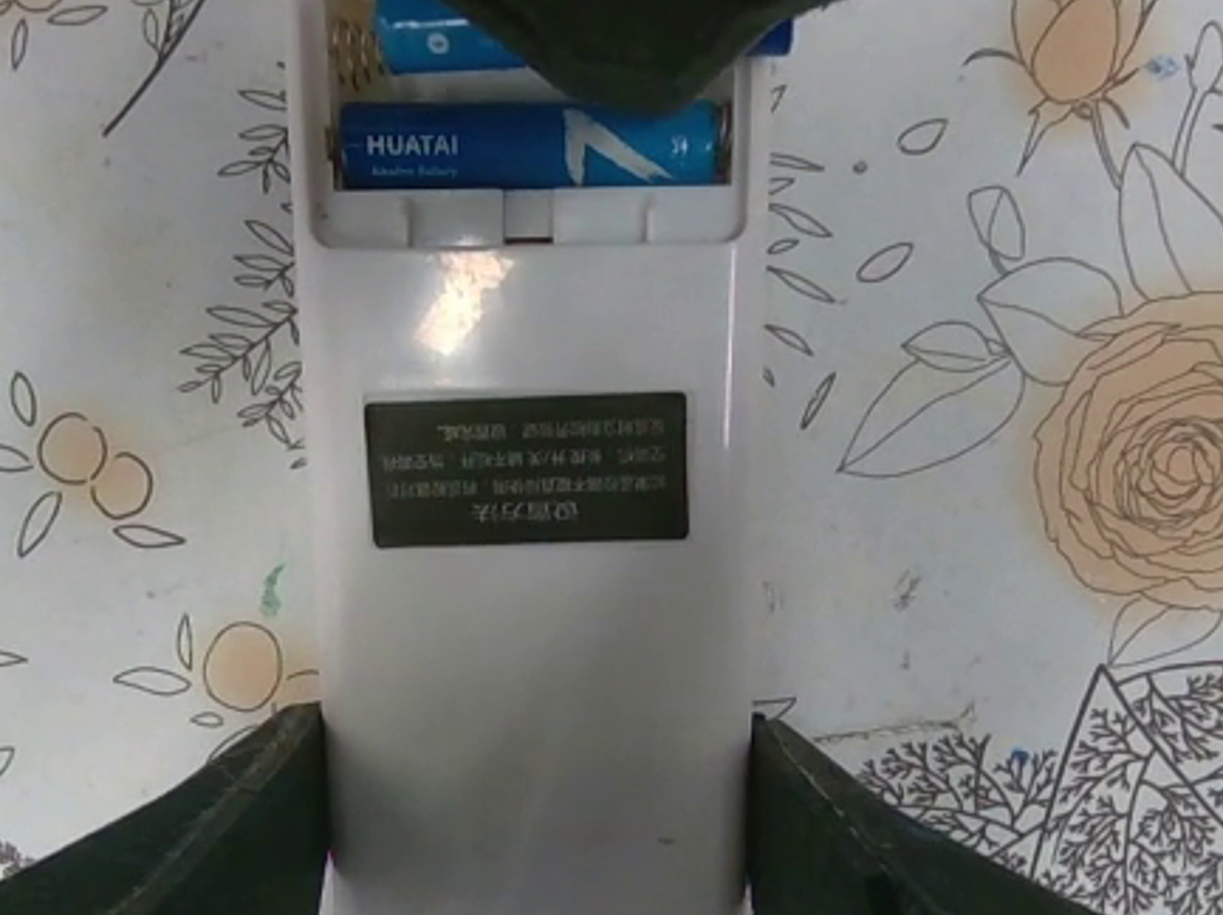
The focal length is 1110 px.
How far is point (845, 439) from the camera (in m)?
0.144
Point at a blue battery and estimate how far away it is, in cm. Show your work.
Pixel: (396, 145)
Edges: (337, 145), (724, 145)
Size in pixels = 724 - 337 = 387 px
Physical size ≈ 4.3 cm
Distance = focal length * physical size / size in pixels = 1110 * 4.3 / 387 = 12.3 cm
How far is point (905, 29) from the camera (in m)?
0.133
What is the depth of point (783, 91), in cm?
13.5
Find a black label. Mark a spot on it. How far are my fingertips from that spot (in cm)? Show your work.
Where the fingertips would meet: at (538, 740), depth ≈ 14.9 cm
Black label: at (467, 470), depth ≈ 12.8 cm
Ahead = object depth - fingertip depth = 12.8 - 14.9 = -2.1 cm
Right of the fingertips ≈ -0.8 cm
Down from the fingertips ≈ -3.4 cm
Distance = sqrt(ahead^2 + right^2 + down^2) = sqrt((-2.1)^2 + (-0.8)^2 + (-3.4)^2) = 4.1 cm
